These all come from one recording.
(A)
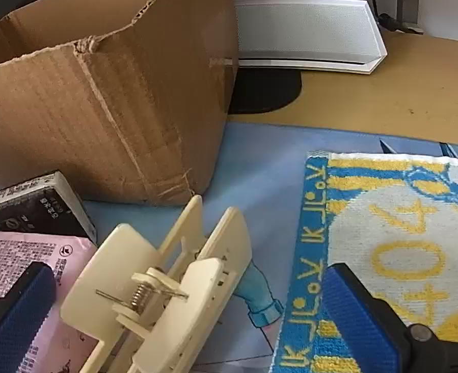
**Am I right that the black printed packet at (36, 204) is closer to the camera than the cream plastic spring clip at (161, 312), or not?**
No

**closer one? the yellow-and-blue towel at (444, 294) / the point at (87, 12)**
yellow-and-blue towel at (444, 294)

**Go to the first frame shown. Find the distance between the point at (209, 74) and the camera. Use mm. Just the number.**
165

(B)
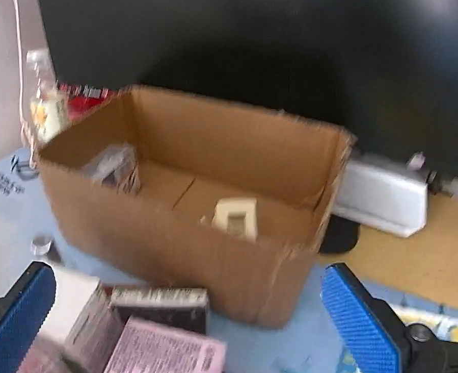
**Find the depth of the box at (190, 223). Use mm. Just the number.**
178

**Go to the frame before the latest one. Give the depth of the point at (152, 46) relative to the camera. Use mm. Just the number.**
106

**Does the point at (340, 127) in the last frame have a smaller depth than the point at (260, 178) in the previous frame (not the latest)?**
No

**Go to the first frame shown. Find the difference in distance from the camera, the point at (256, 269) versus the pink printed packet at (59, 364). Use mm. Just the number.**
55

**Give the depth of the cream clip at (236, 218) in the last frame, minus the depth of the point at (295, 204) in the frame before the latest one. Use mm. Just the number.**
122

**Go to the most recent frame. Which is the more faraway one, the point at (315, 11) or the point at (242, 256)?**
point at (315, 11)

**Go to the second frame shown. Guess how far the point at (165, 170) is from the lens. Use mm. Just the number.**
378

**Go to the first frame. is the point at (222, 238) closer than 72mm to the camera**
No

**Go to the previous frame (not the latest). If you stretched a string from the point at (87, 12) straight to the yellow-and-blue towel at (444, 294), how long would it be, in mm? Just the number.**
323

